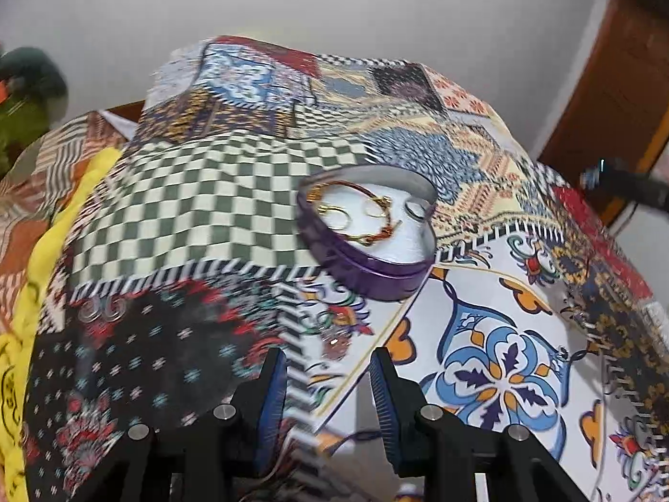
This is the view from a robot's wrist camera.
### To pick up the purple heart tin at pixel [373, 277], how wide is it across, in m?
0.09

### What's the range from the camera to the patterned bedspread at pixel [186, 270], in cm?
17

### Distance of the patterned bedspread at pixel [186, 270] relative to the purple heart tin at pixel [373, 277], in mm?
113

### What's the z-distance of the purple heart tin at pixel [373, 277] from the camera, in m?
0.17

